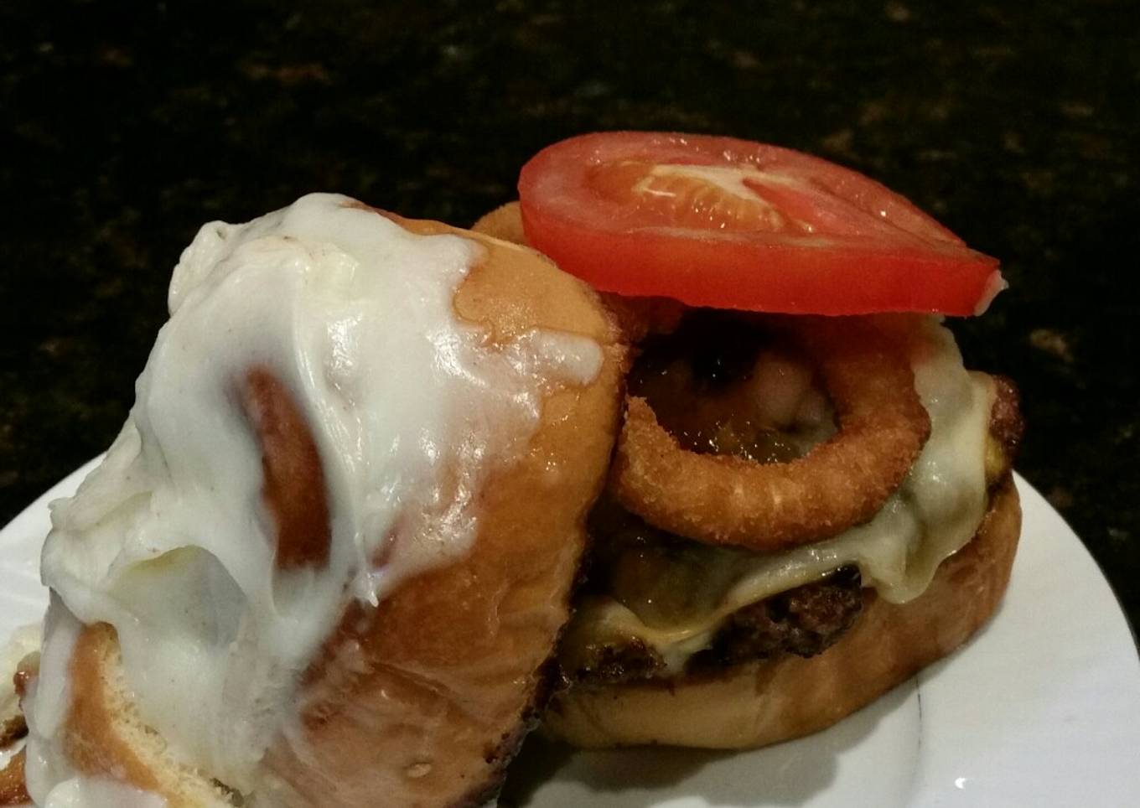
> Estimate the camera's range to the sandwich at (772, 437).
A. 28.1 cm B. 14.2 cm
A.
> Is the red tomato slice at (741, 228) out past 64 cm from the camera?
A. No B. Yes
A.
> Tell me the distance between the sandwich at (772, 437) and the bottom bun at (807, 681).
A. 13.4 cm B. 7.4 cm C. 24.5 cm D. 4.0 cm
D.
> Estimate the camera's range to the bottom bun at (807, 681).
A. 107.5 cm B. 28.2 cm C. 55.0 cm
B.
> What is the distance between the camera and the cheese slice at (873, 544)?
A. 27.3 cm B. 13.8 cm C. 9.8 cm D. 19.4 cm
A.
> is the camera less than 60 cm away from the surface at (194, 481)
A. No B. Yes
B.
